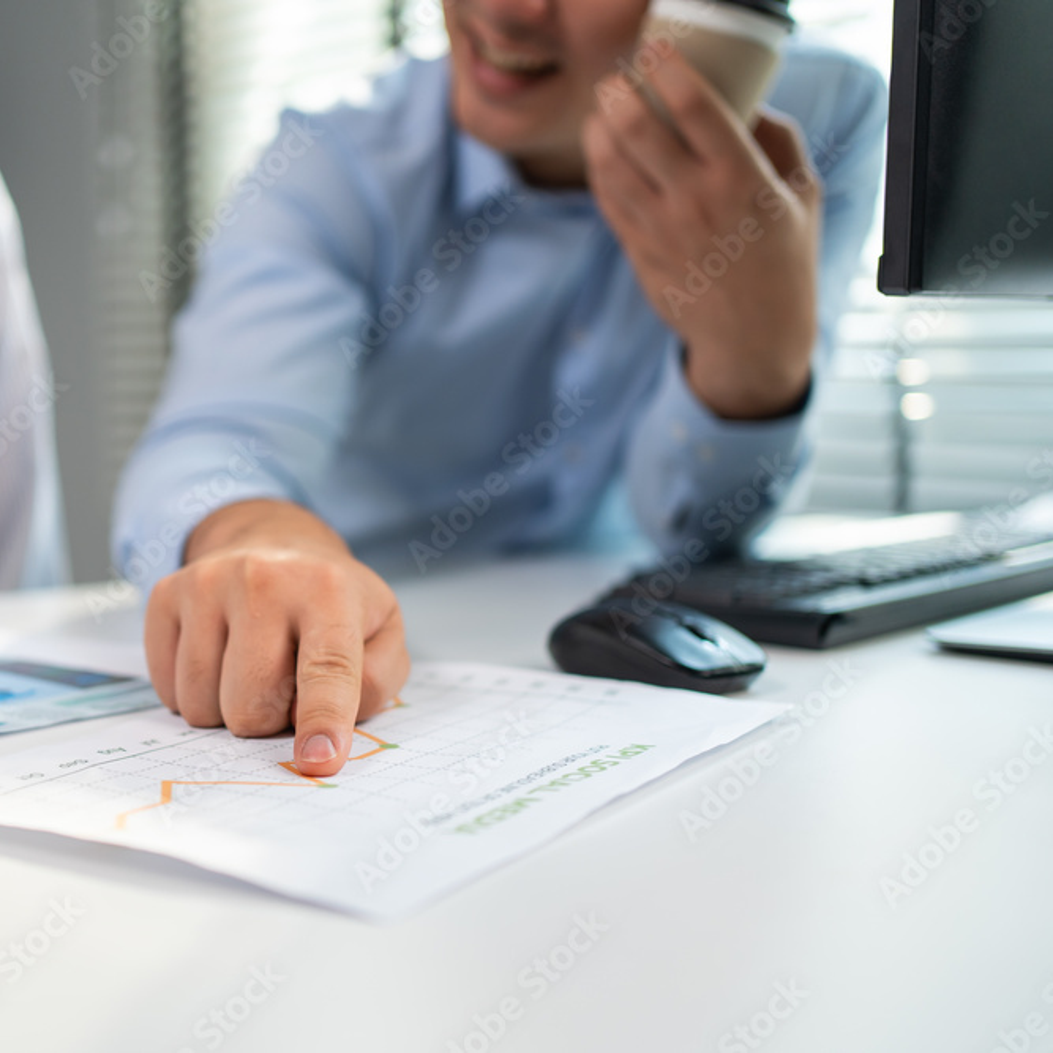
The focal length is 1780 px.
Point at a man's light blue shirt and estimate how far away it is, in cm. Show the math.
Position in the image: (463, 346)
Edges: (153, 415), (854, 264)
Apparent span = sqrt((854 - 153)**2 + (415 - 264)**2) = 717 px
Physical span ~ 42.3 cm
Distance = focal length * physical span / apparent span = 1780 * 42.3 / 717 = 105.0 cm
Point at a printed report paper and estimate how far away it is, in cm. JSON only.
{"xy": [362, 815], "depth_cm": 56.4}
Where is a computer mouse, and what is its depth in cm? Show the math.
Position in the image: (655, 646)
Edges: (553, 632), (764, 662)
Apparent span = sqrt((764 - 553)**2 + (662 - 632)**2) = 213 px
Physical span ~ 8.5 cm
Distance = focal length * physical span / apparent span = 1780 * 8.5 / 213 = 71.0 cm
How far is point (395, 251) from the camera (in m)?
1.052
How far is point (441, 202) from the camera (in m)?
1.059
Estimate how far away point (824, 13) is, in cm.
137.3
